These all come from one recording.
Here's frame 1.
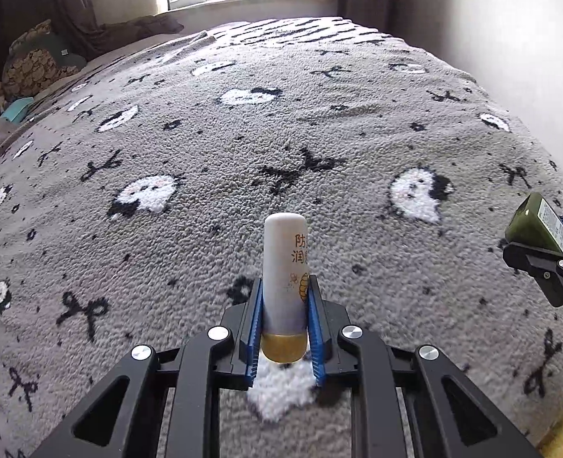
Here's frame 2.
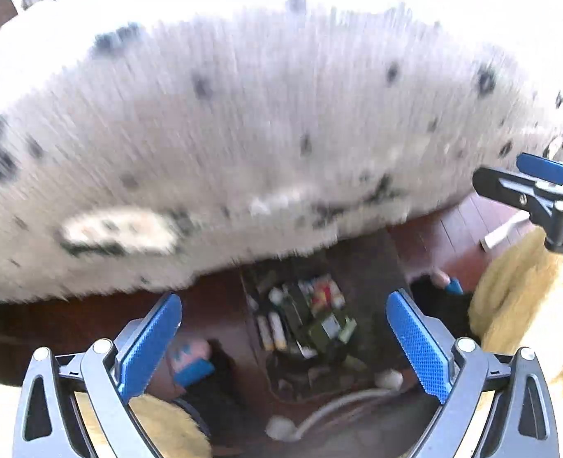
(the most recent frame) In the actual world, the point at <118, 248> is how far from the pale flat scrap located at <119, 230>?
2.4 cm.
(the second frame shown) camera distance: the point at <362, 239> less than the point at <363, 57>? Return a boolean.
False
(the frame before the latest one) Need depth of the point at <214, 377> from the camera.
6.4 cm.
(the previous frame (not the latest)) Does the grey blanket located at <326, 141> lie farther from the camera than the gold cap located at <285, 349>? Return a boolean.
True
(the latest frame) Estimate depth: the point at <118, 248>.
16.1 cm.
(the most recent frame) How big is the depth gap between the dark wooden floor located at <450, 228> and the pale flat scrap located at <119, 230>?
44.7 cm.
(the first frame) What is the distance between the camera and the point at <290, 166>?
27.1 cm.
